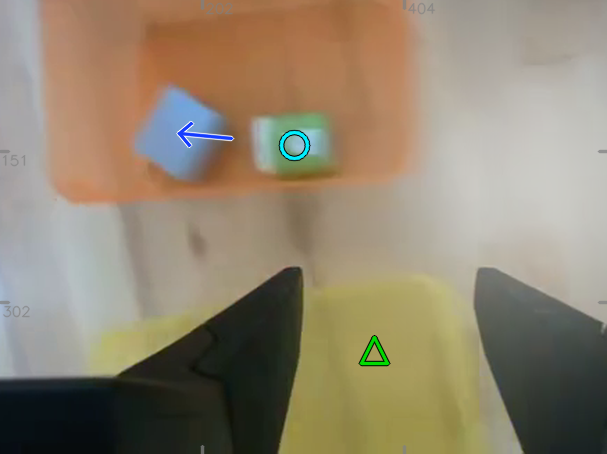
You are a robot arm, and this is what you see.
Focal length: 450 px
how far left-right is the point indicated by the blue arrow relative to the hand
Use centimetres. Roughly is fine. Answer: 11 left
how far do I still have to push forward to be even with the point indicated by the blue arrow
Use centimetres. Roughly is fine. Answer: 16
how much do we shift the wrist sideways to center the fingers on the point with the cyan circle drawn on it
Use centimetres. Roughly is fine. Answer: 4 left
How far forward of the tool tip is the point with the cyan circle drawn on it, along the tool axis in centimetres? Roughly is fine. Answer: 14
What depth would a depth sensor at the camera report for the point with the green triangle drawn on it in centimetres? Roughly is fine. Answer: 27
